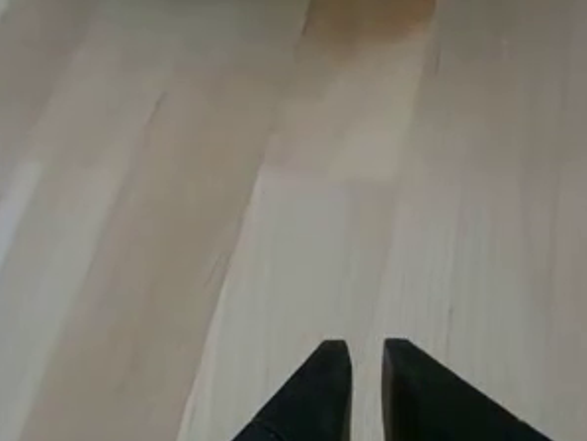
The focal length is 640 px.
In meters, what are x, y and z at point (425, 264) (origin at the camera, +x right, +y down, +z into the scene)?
(0.038, 0.013, 0.184)

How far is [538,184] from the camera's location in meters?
0.19

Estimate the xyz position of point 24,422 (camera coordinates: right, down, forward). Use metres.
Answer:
(-0.078, 0.059, 0.184)

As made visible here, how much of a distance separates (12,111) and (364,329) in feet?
0.55

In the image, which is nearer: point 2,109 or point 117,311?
point 117,311

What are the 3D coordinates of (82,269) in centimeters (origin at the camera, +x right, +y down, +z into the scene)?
(-6.8, 1.6, 20.8)

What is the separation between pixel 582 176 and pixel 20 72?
8.48 inches

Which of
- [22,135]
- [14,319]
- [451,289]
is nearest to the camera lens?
[451,289]

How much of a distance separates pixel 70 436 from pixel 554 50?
193 mm

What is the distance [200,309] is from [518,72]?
12.8 cm

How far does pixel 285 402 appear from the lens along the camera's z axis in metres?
0.08

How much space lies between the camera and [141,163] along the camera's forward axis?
0.740 feet

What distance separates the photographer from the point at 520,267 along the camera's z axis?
0.582ft

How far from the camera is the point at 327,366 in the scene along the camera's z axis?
0.09 m

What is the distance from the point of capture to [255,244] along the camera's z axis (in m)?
0.20

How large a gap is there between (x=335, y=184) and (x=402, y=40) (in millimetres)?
63

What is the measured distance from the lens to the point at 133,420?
0.18 m

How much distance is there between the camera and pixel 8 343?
199 mm

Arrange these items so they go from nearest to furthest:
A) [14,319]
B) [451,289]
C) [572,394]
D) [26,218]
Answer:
[572,394] < [451,289] < [14,319] < [26,218]

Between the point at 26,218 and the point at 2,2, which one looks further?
the point at 2,2

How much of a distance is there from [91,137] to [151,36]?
0.05m

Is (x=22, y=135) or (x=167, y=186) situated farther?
(x=22, y=135)

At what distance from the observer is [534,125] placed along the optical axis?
0.656 feet
